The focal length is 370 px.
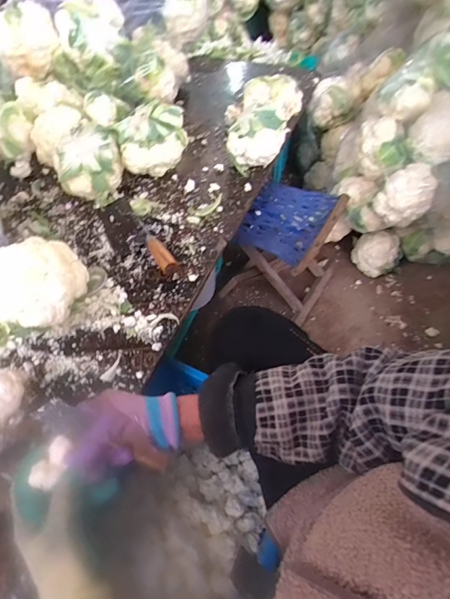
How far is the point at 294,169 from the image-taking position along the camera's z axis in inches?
64.18

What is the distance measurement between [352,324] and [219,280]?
43.7cm

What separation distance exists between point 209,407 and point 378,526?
0.707 feet

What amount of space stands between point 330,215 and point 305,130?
0.650m

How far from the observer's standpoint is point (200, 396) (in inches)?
16.78

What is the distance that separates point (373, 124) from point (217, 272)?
61.7 cm

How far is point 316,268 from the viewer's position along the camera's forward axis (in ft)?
3.971

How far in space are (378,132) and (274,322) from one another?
80.5cm

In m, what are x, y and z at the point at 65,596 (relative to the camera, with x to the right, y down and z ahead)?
(-0.147, 0.273, 0.330)

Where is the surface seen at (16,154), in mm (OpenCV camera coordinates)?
(-543, -375, 982)

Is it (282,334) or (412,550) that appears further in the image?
(282,334)

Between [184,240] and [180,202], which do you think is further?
[180,202]

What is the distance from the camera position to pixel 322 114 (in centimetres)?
145.8

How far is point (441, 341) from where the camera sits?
1.067 meters

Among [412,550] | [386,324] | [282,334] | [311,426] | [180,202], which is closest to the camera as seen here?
[412,550]

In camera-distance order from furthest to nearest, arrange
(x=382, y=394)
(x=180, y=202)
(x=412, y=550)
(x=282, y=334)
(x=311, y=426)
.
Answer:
(x=180, y=202), (x=282, y=334), (x=311, y=426), (x=382, y=394), (x=412, y=550)

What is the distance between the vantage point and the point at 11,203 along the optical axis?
91.1 cm

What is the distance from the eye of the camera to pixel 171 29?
4.163 ft

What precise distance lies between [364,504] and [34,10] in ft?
4.149

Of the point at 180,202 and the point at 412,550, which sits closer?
the point at 412,550

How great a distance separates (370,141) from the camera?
3.597 feet

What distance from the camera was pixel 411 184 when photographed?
38.98 inches

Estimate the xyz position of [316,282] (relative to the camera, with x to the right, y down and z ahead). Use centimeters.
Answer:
(29.5, -5.3, 120.0)
